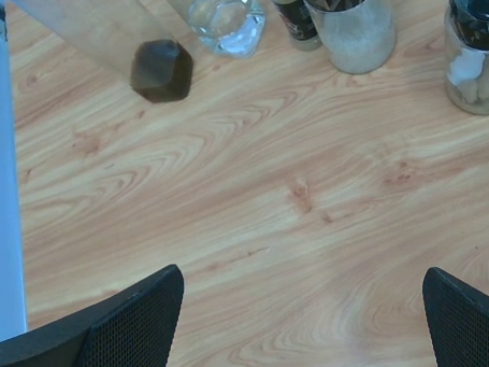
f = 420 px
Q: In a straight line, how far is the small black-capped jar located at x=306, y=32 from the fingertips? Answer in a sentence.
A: The distance from the fingertips to the small black-capped jar located at x=306, y=32 is 29.7 centimetres.
